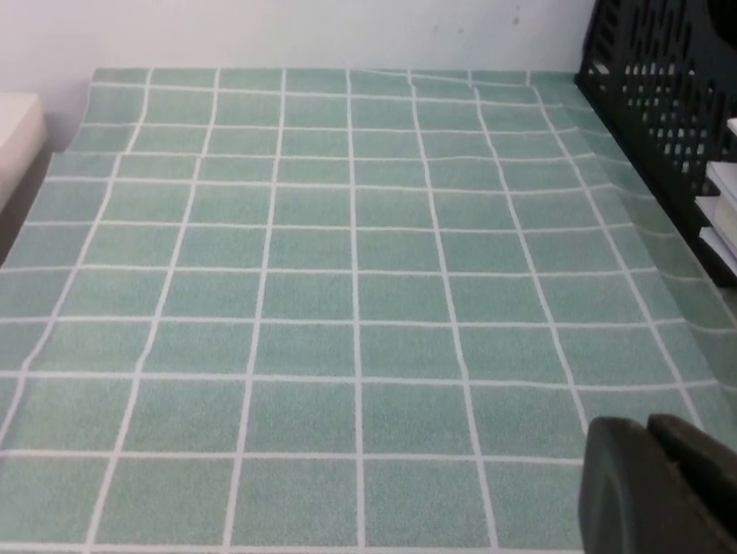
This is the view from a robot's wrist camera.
In three-dimensional space, how far apart are the spot at pixel (230, 317) and the spot at pixel (286, 173)? In mm, please.
roughly 141 millimeters
What's the distance from my viewpoint to the spot at pixel (592, 470)? In mm, please.
roughly 111 millimeters
what is distance between the spot at pixel (433, 131) and the spot at pixel (65, 85)
In mm, please.
roughly 290 millimeters
